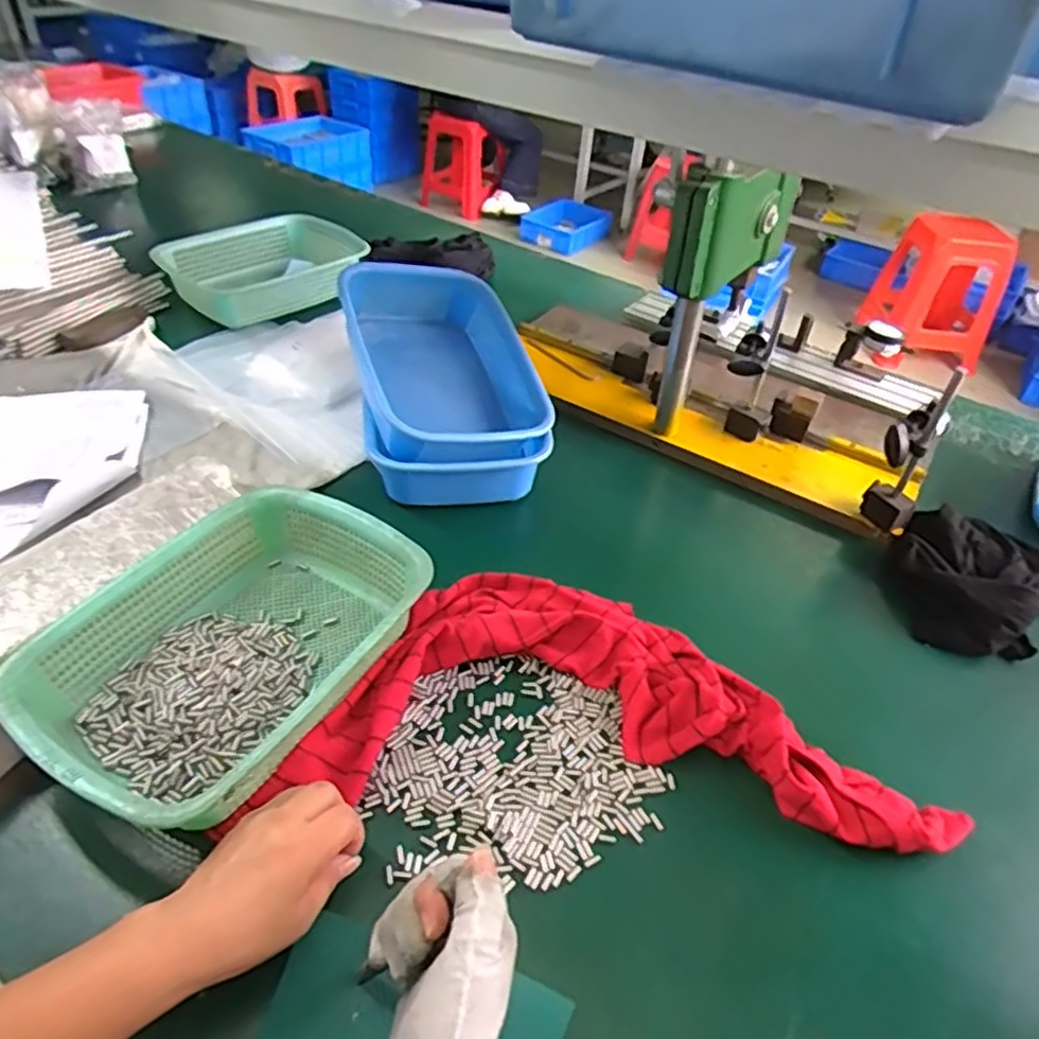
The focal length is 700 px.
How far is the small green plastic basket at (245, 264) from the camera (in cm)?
112.1
